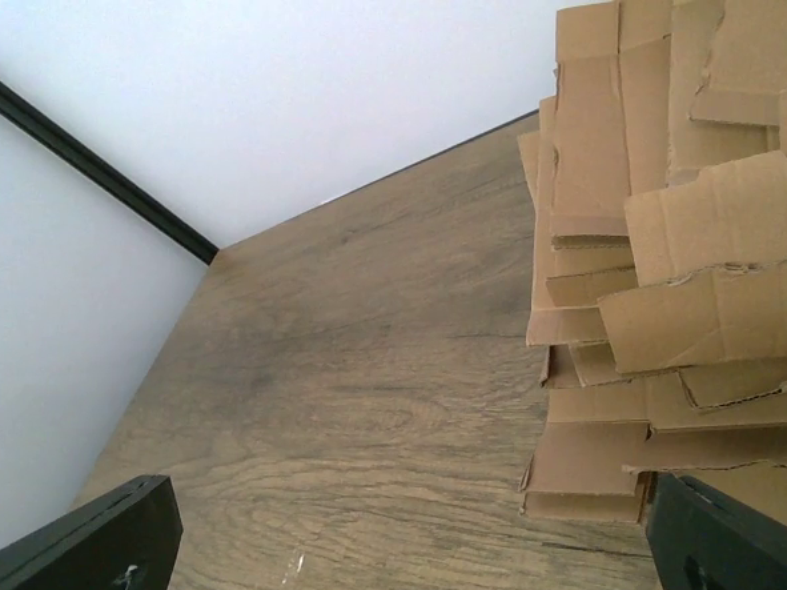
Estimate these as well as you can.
> How far ahead of the fingertips, along the approach axis, is the box at [721, 313]?
12.7 cm
> does the gripper need to shift left to line up with the box at [721, 313]
No
